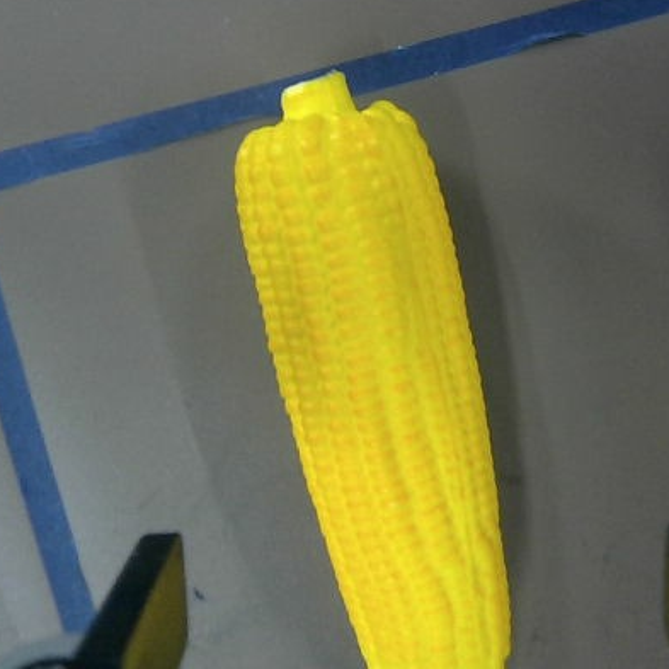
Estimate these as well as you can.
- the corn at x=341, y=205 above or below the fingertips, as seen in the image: above
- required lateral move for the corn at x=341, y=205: left
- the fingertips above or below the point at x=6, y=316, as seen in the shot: below
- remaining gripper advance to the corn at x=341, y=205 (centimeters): 2.5
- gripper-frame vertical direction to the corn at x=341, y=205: up
